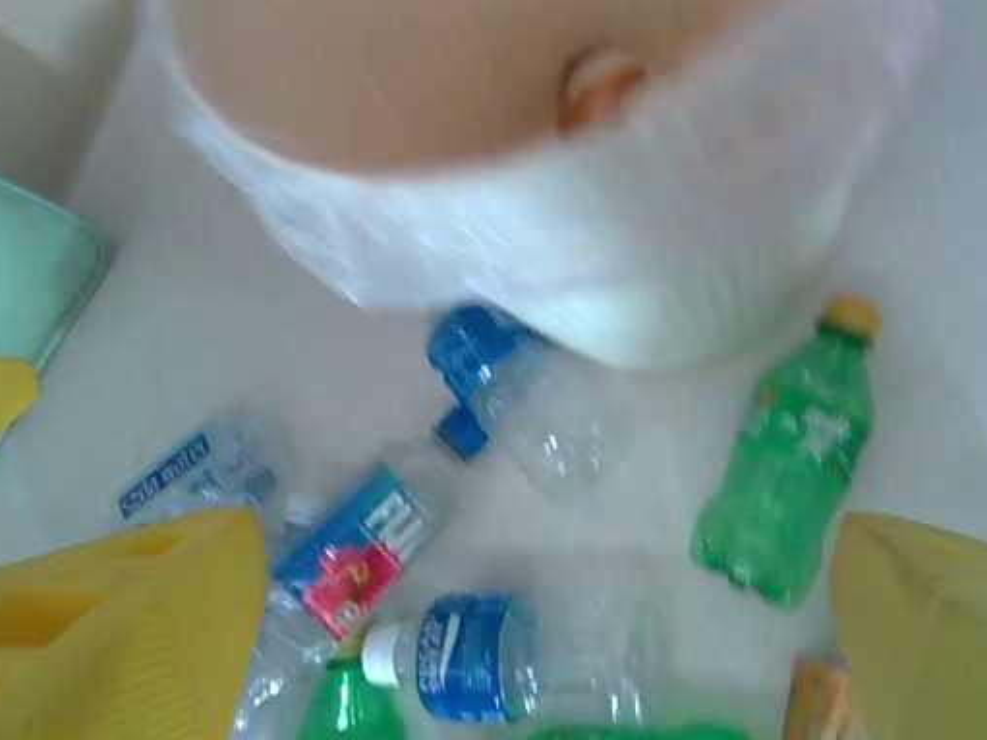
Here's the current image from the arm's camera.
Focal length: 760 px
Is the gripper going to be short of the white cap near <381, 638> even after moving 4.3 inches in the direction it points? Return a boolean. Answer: True
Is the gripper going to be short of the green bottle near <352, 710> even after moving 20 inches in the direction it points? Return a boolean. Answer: False
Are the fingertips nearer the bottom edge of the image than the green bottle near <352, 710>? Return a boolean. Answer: False.
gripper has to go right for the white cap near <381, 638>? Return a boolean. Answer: False
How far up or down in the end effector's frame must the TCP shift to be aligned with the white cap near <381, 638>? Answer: 11.6 inches down.
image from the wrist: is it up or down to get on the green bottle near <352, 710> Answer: Down.
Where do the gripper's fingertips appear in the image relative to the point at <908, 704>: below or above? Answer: Above.
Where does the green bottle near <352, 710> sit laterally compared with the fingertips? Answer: 4.1 inches to the left.
